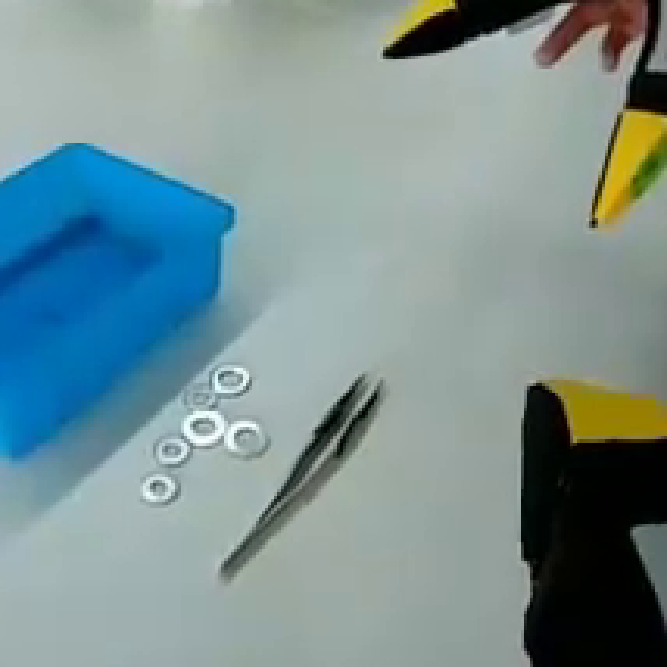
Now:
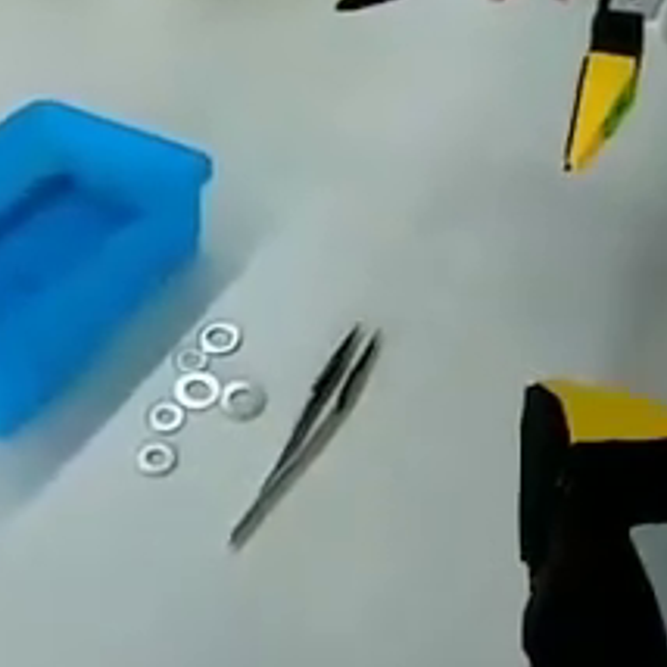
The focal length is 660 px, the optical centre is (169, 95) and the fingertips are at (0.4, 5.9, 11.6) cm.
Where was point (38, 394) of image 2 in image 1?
[54, 420]
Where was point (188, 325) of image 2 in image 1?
[201, 366]
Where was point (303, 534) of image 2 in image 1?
[301, 566]
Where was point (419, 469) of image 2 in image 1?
[412, 511]
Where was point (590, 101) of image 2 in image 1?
[621, 157]
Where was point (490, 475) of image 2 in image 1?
[489, 508]
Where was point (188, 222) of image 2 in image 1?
[208, 268]
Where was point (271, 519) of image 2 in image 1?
[265, 551]
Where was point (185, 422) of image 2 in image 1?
[190, 456]
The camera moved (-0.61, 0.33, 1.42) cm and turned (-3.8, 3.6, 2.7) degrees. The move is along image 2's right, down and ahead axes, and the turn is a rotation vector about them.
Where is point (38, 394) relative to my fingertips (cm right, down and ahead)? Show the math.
Same point in image 1: (54, 420)
Lens distortion: too large to triangulate
Estimated depth ≈ 24.8 cm
Right of the camera ≈ -5.4 cm
Down from the camera ≈ 12.3 cm
From the fingertips = (right, down, depth) - fingertips = (-5.4, 12.3, 24.8) - (0.4, 5.9, 11.6) = (-5.8, 6.4, 13.2) cm
Would closing now pinch that exact spot? no
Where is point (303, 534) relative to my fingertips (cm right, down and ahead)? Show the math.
Same point in image 1: (301, 566)
Lens distortion: too large to triangulate
Estimated depth ≈ 19.6 cm
Right of the camera ≈ 4.9 cm
Down from the camera ≈ 15.9 cm
From the fingertips = (right, down, depth) - fingertips = (4.9, 15.9, 19.6) - (0.4, 5.9, 11.6) = (4.5, 10.0, 8.0) cm
Would closing now pinch that exact spot? no
